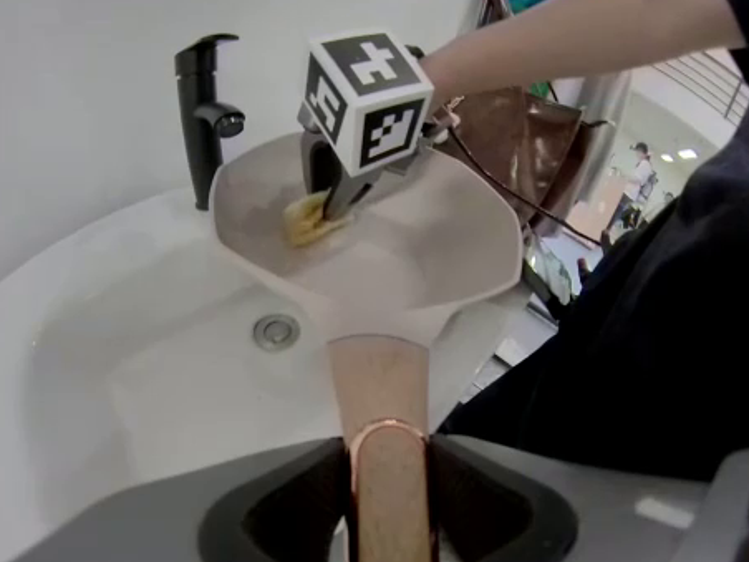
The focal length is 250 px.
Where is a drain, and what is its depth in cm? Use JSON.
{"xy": [274, 332], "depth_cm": 28.4}
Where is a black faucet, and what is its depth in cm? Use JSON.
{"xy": [204, 136], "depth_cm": 19.5}
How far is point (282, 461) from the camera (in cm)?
7.1
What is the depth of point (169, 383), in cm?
20.8
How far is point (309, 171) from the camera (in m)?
0.254
